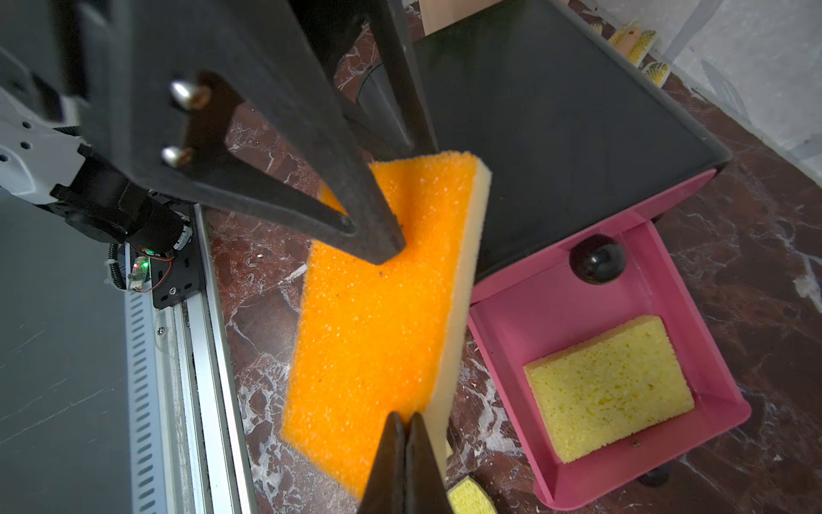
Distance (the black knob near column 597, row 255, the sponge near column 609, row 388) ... 13.4 centimeters
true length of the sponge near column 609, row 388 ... 12.3 centimeters
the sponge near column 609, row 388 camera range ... 24.3 centimeters
